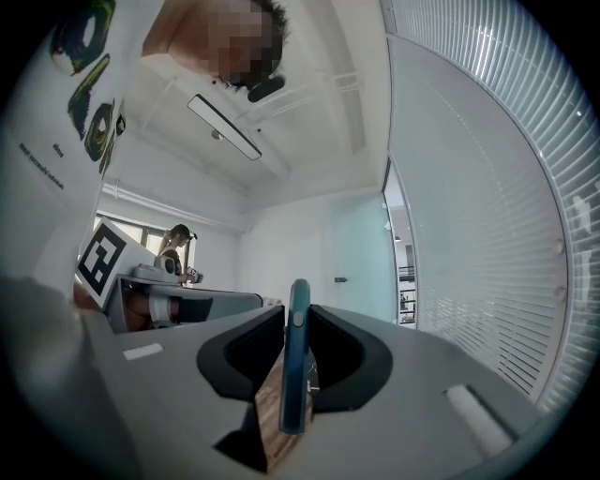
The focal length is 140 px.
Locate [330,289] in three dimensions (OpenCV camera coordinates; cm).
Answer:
(46.9, 82.1, 212.1)

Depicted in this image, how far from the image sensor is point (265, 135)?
2.222 m

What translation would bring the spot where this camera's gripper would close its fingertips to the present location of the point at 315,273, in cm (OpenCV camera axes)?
(25.1, 54.3, 216.4)

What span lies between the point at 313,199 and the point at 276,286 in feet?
5.823

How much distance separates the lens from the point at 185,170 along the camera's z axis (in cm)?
207.0

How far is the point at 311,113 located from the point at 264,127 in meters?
0.838

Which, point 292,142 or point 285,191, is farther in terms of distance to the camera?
point 285,191

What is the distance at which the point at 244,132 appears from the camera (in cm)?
182.4

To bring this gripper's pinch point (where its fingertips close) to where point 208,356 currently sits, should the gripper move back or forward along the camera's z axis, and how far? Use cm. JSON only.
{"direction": "back", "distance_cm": 6.0}

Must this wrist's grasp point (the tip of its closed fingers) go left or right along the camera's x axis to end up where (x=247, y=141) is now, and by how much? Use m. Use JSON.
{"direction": "left", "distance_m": 0.683}

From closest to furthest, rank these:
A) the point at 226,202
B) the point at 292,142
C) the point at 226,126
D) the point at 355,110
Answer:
the point at 226,126 < the point at 355,110 < the point at 292,142 < the point at 226,202

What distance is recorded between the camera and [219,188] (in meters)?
2.785

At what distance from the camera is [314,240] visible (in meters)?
2.394

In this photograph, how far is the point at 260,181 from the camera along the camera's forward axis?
3284 mm

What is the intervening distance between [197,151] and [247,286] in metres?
2.937

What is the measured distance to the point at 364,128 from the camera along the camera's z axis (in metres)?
2.148

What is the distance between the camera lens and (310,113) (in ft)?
6.278

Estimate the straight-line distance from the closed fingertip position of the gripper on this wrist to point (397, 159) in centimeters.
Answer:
155.6

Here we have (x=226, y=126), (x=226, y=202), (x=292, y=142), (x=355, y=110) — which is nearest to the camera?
(x=226, y=126)

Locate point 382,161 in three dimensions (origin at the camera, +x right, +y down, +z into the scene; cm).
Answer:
(106.4, -97.4, 155.4)

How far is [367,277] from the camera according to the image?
1.946 metres

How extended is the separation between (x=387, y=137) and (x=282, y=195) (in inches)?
87.01

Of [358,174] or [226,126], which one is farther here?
[358,174]

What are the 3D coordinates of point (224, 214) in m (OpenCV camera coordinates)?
(-1.662, -0.498, 2.858)

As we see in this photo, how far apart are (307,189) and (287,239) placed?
41.60 inches

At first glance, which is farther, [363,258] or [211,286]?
[211,286]

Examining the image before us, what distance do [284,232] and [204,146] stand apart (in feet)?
7.464
